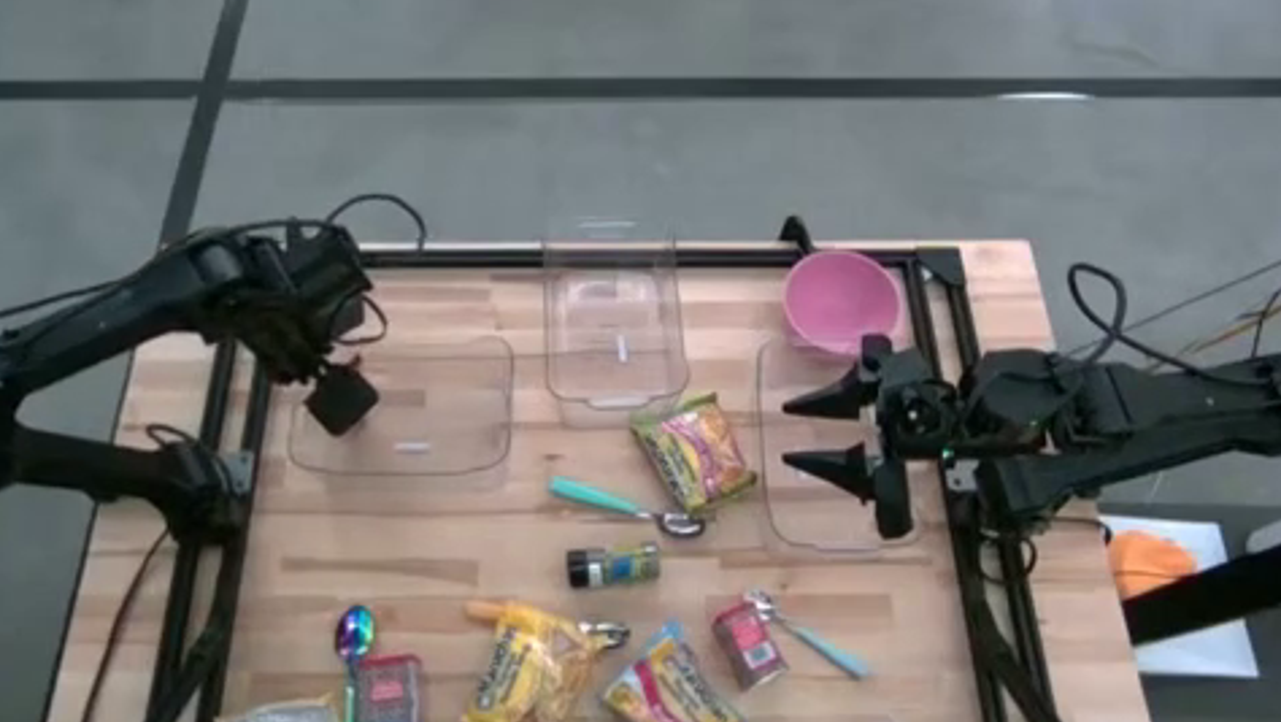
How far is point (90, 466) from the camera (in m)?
0.791
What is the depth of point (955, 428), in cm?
70.5
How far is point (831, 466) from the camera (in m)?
0.739
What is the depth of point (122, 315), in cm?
67.4
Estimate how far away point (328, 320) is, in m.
0.835
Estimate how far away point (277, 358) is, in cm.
80.7
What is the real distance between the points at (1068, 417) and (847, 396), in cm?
17.7
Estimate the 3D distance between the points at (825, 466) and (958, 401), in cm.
12.2
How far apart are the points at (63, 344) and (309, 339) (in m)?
0.218
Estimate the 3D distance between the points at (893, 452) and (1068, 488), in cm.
27.9
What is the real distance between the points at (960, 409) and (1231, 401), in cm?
21.8
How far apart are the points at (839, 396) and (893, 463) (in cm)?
10.1
